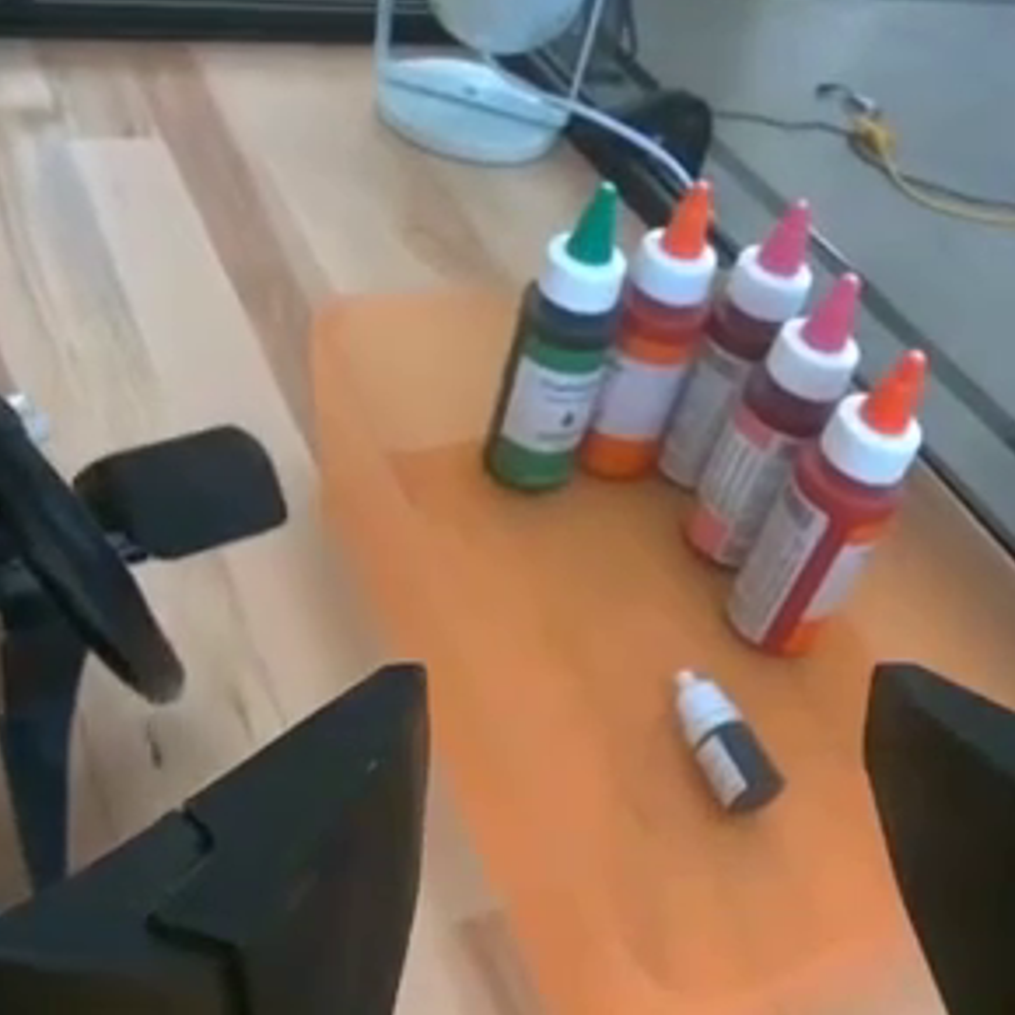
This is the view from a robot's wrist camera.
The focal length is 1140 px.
Set the gripper width for the red-labelled bottle @ [824, 526]: how wide is it (mm)? No need to be exact. Answer in JSON.

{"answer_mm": 31}

